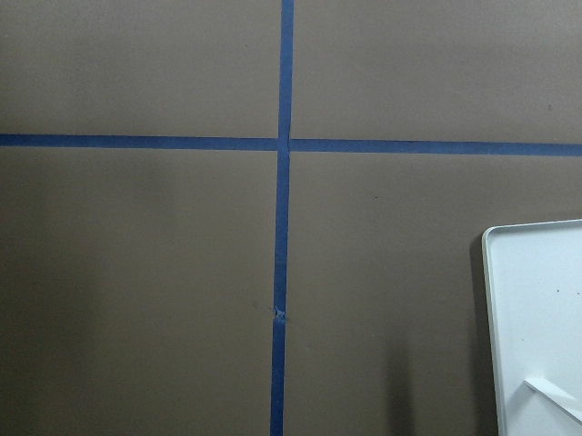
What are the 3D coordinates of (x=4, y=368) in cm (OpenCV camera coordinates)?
(-22.9, 11.8, 33.5)

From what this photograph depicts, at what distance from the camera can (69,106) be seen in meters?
0.341

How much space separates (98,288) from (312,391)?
0.186 metres

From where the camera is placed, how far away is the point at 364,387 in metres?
0.325

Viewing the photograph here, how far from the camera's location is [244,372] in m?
0.328

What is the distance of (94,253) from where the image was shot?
13.22 inches

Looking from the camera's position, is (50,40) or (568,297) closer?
(568,297)

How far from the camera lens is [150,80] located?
339 millimetres

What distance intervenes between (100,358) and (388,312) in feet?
0.750

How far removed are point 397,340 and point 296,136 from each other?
176mm

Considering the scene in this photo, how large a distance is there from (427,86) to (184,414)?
31.8 centimetres

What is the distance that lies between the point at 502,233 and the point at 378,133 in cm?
12.2

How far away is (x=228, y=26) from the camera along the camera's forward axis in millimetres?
337

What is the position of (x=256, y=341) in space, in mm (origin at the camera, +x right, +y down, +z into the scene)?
(-27, 94, 329)

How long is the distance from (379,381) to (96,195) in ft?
0.871

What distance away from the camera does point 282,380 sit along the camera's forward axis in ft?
1.073

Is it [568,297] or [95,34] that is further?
[95,34]

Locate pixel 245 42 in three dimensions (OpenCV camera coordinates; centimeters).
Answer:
(-3.7, -14.2, 33.6)

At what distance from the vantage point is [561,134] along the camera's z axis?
324 mm

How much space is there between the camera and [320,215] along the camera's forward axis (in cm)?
33.0
